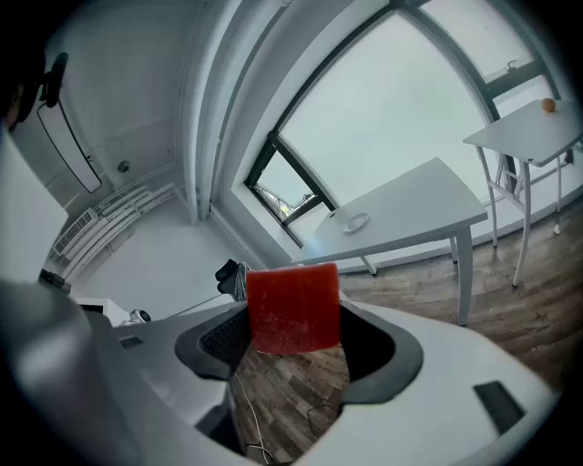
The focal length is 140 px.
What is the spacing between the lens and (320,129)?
1032 mm

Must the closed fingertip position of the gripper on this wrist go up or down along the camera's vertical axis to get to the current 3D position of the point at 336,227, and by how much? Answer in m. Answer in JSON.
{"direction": "up", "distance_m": 0.074}

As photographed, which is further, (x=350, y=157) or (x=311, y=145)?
(x=311, y=145)

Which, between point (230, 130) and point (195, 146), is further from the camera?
point (230, 130)

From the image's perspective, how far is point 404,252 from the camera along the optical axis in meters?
0.963

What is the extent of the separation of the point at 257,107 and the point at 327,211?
3.996ft

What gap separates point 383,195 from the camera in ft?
2.087

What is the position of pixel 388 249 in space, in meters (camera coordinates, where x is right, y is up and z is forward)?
(0.287, -0.055, 0.370)

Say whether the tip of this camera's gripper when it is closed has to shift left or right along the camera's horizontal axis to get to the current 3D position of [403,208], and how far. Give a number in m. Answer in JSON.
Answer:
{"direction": "right", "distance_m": 0.401}

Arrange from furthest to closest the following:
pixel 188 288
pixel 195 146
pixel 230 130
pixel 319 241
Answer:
pixel 188 288 > pixel 230 130 > pixel 195 146 > pixel 319 241

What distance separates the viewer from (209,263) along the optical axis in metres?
2.159

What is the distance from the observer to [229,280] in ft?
5.205

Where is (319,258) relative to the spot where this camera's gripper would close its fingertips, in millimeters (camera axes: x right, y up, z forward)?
(122, -68, 512)

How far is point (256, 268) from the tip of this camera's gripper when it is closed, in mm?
2559

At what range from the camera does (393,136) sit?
30.28 inches

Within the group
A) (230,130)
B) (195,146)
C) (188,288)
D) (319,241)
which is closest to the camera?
(319,241)

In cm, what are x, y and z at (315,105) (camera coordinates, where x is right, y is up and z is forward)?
(17.9, 106.1, 90.3)

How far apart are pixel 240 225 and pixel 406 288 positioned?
2.392 meters

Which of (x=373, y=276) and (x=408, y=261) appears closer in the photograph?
(x=408, y=261)

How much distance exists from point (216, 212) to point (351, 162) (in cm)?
207.8

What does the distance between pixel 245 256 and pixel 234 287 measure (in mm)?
1037

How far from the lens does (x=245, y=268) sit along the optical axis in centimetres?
158.1

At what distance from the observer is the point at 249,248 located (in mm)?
2264

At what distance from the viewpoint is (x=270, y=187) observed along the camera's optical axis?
6.422ft

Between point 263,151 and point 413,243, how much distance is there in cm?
161.8

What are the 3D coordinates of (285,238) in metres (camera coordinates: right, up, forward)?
(-0.128, -0.106, 2.025)

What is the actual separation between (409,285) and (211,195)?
102.29 inches
